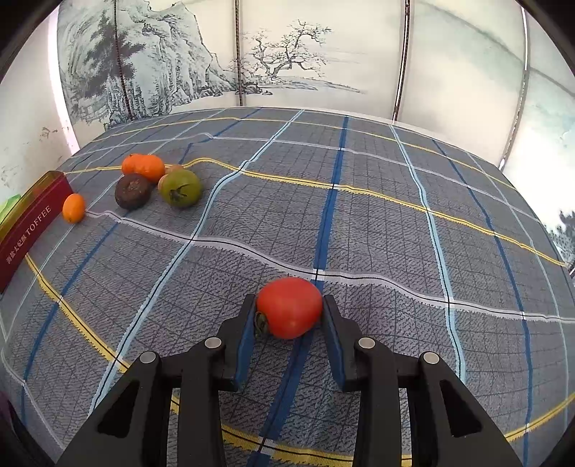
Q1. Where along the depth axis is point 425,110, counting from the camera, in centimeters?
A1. 49.2 cm from the camera.

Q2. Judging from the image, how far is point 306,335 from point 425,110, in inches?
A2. They're about 28.4 in apart.

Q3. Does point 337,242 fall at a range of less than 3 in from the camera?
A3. No

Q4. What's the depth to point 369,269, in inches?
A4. About 5.9 in.

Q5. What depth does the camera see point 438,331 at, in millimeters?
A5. About 113 mm.

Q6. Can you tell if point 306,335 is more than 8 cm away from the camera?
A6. Yes

